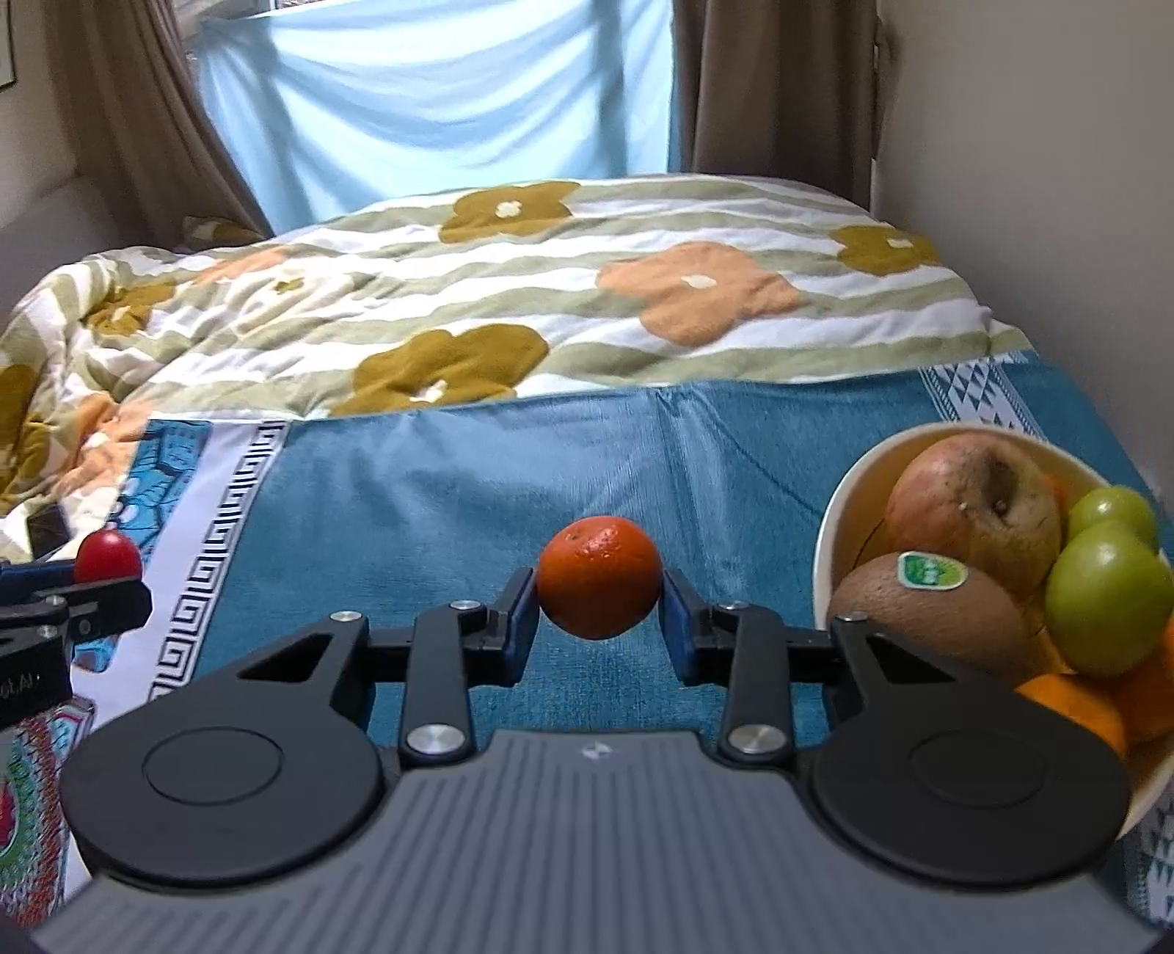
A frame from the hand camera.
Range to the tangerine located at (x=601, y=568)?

About 12.5 cm

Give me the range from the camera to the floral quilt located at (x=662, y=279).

About 77.1 cm

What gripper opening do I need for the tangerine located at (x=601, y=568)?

About 3.1 cm

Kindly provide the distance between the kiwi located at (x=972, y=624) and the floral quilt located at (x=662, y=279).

About 71.7 cm

